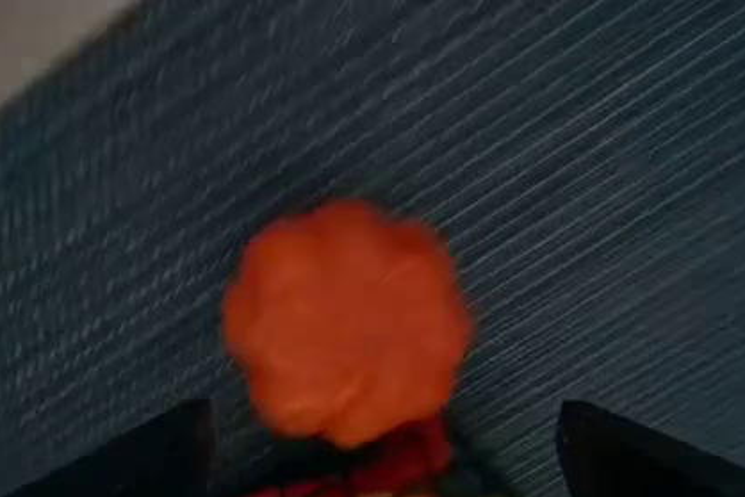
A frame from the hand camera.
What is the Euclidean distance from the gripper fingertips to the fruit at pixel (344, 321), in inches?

~2.3 inches.

